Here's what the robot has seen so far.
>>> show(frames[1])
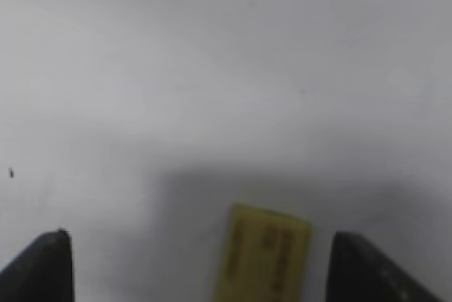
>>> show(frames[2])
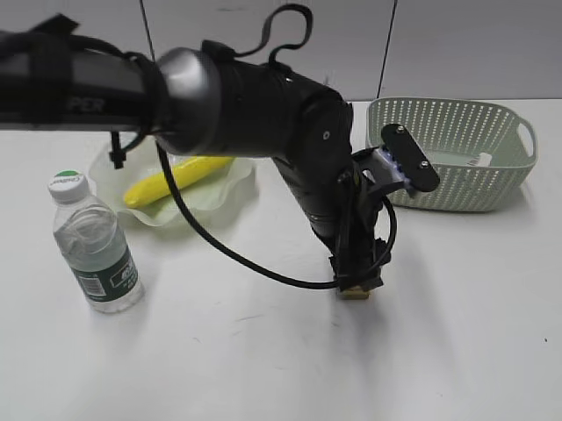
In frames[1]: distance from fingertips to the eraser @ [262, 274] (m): 0.039
